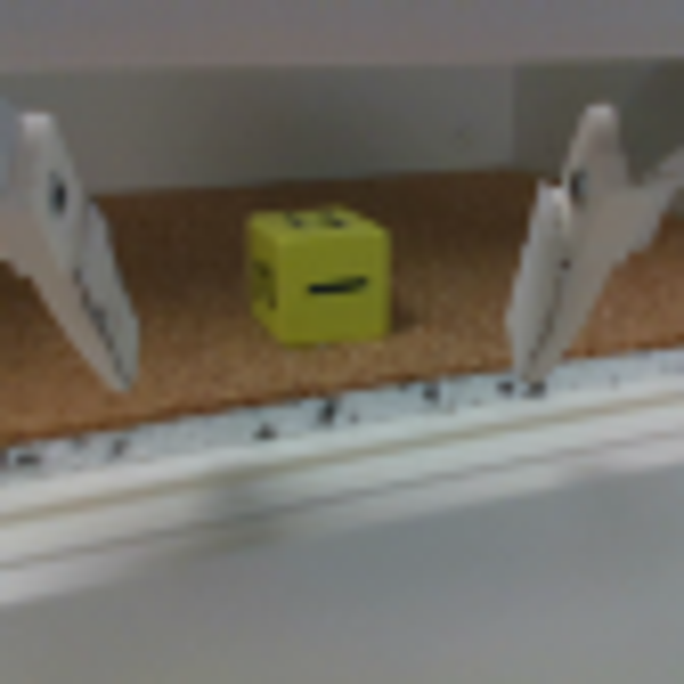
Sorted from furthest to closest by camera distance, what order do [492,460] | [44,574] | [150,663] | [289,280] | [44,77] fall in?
1. [44,77]
2. [289,280]
3. [492,460]
4. [44,574]
5. [150,663]

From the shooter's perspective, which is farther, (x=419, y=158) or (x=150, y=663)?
(x=419, y=158)

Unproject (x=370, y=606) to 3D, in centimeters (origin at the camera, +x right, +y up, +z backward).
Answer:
(0.4, -5.3, -17.2)

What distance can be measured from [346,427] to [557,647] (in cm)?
9.4

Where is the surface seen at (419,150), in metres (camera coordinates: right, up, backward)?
(0.045, 0.127, -0.564)

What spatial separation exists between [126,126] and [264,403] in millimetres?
311

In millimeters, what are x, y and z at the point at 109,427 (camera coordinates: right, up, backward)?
(-61, -21, -217)

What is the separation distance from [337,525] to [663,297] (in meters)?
0.172

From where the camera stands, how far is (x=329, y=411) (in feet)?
0.782

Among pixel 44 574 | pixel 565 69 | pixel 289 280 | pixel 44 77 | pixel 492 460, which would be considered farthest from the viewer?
pixel 565 69

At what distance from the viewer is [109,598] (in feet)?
0.575

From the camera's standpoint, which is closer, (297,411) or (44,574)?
(44,574)

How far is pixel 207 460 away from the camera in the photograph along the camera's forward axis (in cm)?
22.4

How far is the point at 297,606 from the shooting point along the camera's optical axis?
17.2 centimetres

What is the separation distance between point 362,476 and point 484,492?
0.101 feet

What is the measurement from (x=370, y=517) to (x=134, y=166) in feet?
1.155

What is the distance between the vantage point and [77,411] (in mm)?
220

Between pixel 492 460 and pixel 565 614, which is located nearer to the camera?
pixel 565 614

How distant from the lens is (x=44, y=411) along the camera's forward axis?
0.221m

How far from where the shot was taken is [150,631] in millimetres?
167

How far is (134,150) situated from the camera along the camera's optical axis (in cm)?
49.3

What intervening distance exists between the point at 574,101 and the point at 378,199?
0.458 ft

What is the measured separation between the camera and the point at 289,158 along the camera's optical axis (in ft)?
1.742
